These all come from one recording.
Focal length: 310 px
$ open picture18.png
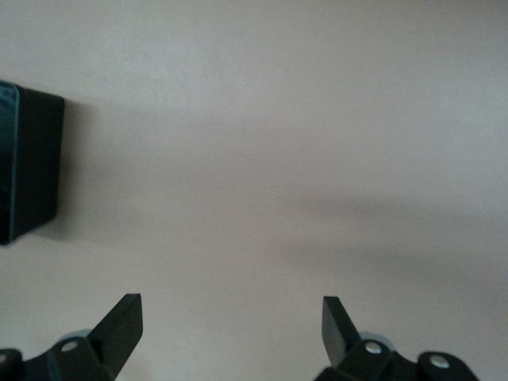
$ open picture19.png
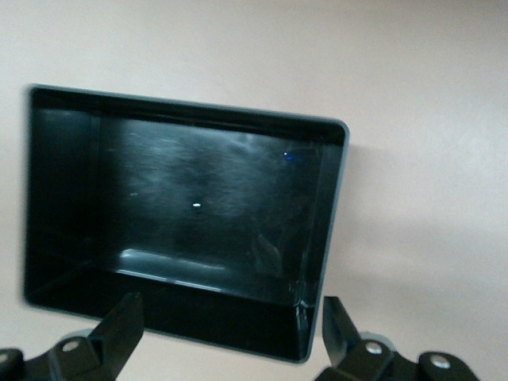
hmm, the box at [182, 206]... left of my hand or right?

left

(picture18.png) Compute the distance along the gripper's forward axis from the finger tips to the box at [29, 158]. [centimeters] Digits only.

29.7

